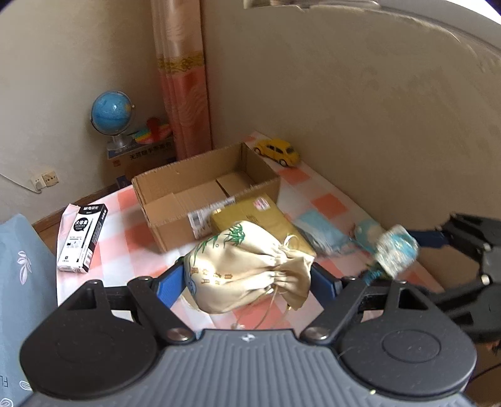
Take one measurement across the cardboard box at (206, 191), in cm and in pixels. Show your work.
Real size ~ 24.4 cm
Edge pixels: (145, 216), (269, 167)
Size in the image = sqrt((269 - 145)**2 + (216 - 167)**2) = 133 px
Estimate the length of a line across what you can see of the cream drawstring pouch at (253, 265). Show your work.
Real size ~ 7.5 cm
Edge pixels: (184, 269), (312, 263)
Size in the image = sqrt((312 - 184)**2 + (269 - 263)**2) = 128 px
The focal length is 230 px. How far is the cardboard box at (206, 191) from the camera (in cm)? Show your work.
Distance from the camera = focal length * real size / size in the image = 230 * 24.4 / 133 = 42.2 cm
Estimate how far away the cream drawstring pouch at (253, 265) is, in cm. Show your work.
Distance from the camera = focal length * real size / size in the image = 230 * 7.5 / 128 = 13.5 cm
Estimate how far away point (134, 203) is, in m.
0.438
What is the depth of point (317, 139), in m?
0.470
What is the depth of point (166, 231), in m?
0.319
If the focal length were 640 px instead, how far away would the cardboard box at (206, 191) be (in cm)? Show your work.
Distance from the camera = focal length * real size / size in the image = 640 * 24.4 / 133 = 117.4 cm
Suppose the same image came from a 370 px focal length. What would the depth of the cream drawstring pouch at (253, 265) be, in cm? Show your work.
Distance from the camera = focal length * real size / size in the image = 370 * 7.5 / 128 = 21.7 cm
